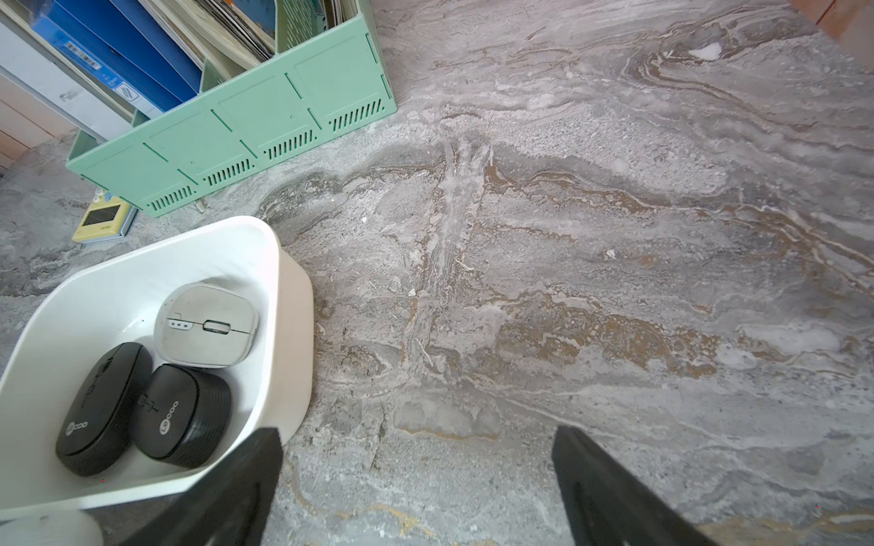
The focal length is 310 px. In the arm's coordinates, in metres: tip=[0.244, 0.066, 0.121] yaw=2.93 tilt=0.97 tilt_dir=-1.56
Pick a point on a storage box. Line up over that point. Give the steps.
Storage box: at (98, 311)
Going straight down, the gripper lands at: (474, 439)
Gap right in the picture ~ -0.338 m
Gap up in the picture ~ 0.094 m
Picture right, in the arm's axes = (cos(yaw), sin(yaw)) = (cos(2.93), sin(2.93)) = (-0.978, 0.210)
Picture up, in the arm's axes = (-sin(yaw), cos(yaw)) = (-0.210, -0.978)
Move = gap right * picture right + gap up * picture up = -0.338 * (-0.978, 0.210) + 0.094 * (-0.210, -0.978) = (0.311, -0.163) m
Goal = tip + move = (0.244, 0.066) + (0.311, -0.163) = (0.555, -0.097) m
Distance to move = sqrt(0.311**2 + (-0.163)**2) = 0.351 m
Lined up to begin with (within 0.02 m)? 0.351 >= 0.02, so no
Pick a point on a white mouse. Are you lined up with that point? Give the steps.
White mouse: at (207, 321)
Going straight down, the gripper lands at: (474, 439)
Gap right in the picture ~ -0.203 m
Gap up in the picture ~ 0.076 m
Picture right, in the arm's axes = (cos(yaw), sin(yaw)) = (cos(2.93), sin(2.93)) = (-0.978, 0.210)
Picture up, in the arm's axes = (-sin(yaw), cos(yaw)) = (-0.210, -0.978)
Move = gap right * picture right + gap up * picture up = -0.203 * (-0.978, 0.210) + 0.076 * (-0.210, -0.978) = (0.183, -0.117) m
Goal = tip + move = (0.244, 0.066) + (0.183, -0.117) = (0.427, -0.051) m
Distance to move = sqrt(0.183**2 + (-0.117)**2) = 0.217 m
Lined up (within 0.02 m)? 0.217 >= 0.02, so no
